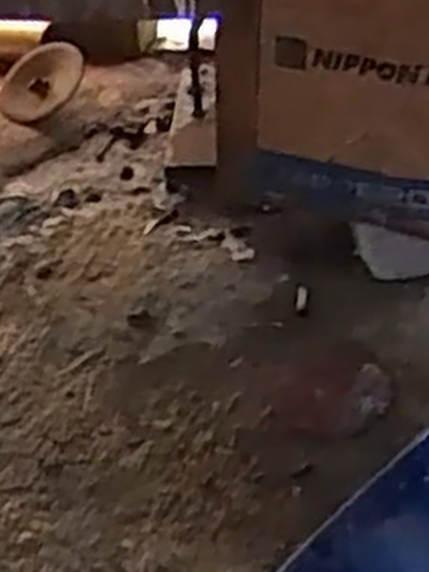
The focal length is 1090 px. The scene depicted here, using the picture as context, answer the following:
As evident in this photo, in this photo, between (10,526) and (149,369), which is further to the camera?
(149,369)

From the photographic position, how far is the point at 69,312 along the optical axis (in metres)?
1.034

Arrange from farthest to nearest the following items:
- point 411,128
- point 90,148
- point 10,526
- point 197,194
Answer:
point 90,148
point 197,194
point 411,128
point 10,526

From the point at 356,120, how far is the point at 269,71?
0.086 metres

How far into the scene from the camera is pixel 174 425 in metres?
0.891

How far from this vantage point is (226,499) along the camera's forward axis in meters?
0.822

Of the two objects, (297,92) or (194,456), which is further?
(297,92)

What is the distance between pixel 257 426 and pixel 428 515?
44.7 centimetres

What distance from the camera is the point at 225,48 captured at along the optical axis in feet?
3.536

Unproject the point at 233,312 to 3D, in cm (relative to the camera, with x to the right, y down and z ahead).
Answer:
(1.7, 2.4, 101.1)

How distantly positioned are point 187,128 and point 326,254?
311 millimetres

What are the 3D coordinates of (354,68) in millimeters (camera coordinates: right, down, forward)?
(113, -176, 895)

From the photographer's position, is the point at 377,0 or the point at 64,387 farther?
the point at 64,387

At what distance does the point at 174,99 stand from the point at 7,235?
1.013 ft

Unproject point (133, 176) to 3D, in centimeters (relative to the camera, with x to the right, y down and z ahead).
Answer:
(-9.3, -12.6, 125.0)

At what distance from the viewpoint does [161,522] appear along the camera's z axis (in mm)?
804

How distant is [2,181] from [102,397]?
0.435 metres

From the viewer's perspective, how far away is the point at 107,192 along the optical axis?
1234mm

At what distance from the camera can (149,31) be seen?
148.1cm

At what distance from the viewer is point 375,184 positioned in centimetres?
95.4

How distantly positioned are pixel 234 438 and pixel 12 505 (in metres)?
0.184

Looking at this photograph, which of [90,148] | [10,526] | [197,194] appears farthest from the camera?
[90,148]

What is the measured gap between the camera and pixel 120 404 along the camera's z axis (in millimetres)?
912
